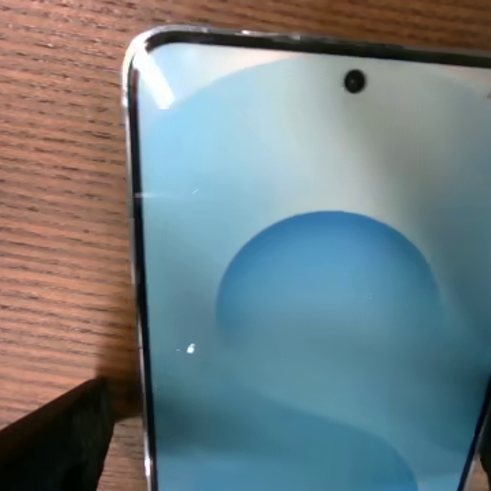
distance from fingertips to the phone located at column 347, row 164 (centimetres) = 5.3
